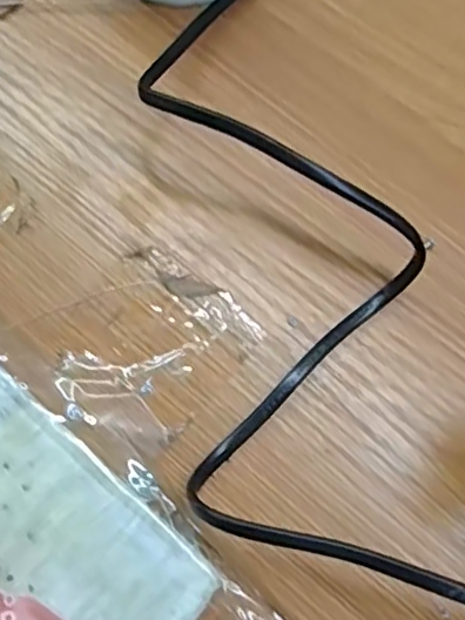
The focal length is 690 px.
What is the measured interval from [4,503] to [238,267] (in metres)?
0.116

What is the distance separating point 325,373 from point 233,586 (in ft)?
0.254

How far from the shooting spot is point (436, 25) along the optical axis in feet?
0.963

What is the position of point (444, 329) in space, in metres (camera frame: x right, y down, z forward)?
(0.072, 0.008, 0.253)

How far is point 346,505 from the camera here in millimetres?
230

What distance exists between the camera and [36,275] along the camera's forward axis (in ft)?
0.798

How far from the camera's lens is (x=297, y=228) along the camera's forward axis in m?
0.261

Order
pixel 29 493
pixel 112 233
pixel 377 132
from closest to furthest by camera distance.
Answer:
pixel 29 493
pixel 112 233
pixel 377 132

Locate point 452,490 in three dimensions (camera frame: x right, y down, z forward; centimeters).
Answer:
(7.1, 6.0, 23.7)

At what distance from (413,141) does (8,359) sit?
0.565 feet

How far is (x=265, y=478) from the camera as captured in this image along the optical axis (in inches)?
9.02

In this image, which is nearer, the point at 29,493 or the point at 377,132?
the point at 29,493

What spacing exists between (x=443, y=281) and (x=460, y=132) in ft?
0.205

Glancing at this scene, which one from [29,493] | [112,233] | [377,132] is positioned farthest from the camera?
[377,132]

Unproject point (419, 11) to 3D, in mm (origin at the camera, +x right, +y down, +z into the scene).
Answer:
(72, -118, 295)

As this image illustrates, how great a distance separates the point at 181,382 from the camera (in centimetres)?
23.7

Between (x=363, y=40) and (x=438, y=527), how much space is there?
0.608ft

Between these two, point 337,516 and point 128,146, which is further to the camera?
point 128,146

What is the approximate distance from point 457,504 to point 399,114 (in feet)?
0.477

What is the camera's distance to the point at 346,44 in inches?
11.21

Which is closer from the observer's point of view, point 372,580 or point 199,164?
point 372,580

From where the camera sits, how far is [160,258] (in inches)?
9.82

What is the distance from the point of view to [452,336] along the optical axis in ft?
0.830
